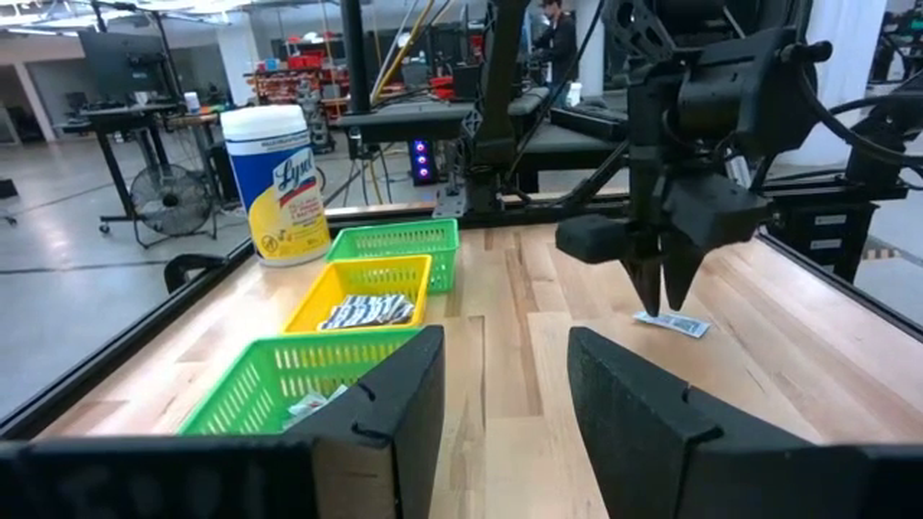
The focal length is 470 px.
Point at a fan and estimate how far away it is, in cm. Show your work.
Location: (170, 195)
Endpoints: (131, 200), (212, 200)
Size in pixels = 212 - 131 = 81 px
Real size: about 58.4 cm
Depth = focal length * real size / size in pixels = 470 * 58.4 / 81 = 338.9 cm
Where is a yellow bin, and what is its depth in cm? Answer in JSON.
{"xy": [377, 276], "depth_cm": 56.8}
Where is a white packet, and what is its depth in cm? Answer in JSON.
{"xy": [684, 325], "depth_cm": 48.3}
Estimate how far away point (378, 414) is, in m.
0.065
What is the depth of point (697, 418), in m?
0.064
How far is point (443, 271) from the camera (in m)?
0.589
